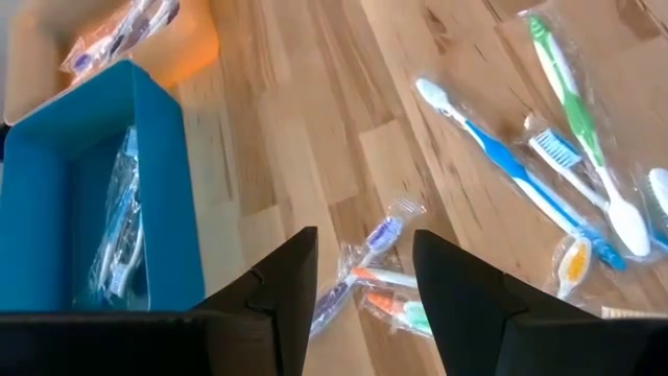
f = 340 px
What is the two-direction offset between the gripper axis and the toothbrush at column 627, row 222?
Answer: The gripper should go 0.160 m to the right and 0.029 m down.
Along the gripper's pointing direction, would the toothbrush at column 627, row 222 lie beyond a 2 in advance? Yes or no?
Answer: yes
